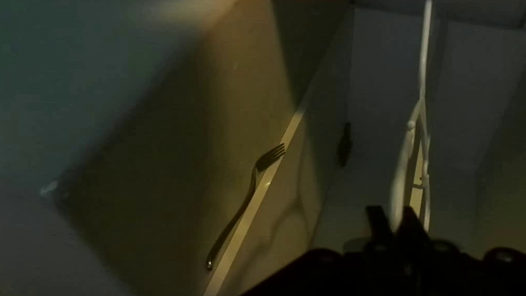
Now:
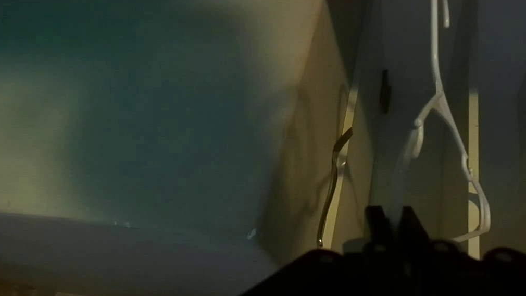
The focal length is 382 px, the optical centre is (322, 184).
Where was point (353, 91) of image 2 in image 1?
[299, 113]
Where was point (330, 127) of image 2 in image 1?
[255, 132]
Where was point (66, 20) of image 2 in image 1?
out of view
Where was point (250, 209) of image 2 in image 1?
[63, 154]
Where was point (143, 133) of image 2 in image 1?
out of view
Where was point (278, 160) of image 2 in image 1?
[135, 106]
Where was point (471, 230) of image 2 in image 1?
hidden
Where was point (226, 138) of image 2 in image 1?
[75, 69]
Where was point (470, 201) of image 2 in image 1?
hidden
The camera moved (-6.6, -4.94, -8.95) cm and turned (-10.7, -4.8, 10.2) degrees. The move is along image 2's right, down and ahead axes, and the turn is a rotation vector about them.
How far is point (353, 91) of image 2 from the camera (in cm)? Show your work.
In image 1: (299, 113)
Lens distortion: small
Corrected for the turn = (299, 113) rotated by (10.7, 4.8, -10.2) degrees = (311, 39)
Disparity in y = 39 - 91 = -52 px
Pixels from centre = 39 - 184 = -145 px
Depth = (focal length * move down - pixels from centre * move ahead) / disparity = (382 * (-4.94) - (-145) * (-8.95)) / (-52) = (-1887.08 - 1297.75) / (-52) = -3184.83 / (-52) = 61.2 cm
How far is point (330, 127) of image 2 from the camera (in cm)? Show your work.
In image 1: (255, 132)
Lens distortion: small
Corrected for the turn = (255, 132) rotated by (10.7, 4.8, -10.2) degrees = (271, 69)
Disparity in x = 271 - 330 = -59 px
Pixels from centre = 271 - 322 = -51 px
Depth = (focal length * move right - pixels from centre * move ahead) / disparity = (382 * (-6.6) - (-51) * (-8.95)) / (-59) = (-2521.2 - 456.45) / (-59) = -2977.65 / (-59) = 50.5 cm
